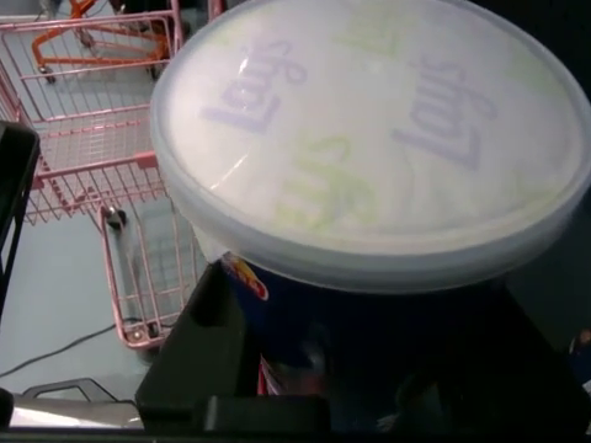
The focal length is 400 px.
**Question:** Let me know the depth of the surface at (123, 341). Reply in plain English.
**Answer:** Somewhere near 116 cm.

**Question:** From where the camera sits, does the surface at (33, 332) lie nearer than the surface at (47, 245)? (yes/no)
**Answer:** Yes.

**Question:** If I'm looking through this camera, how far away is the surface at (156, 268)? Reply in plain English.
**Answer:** Close to 140 cm.

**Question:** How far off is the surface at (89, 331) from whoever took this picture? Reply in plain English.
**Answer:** The surface at (89, 331) sits about 129 cm away.

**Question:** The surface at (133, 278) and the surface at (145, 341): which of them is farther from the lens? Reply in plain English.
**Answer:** It would be the surface at (133, 278).

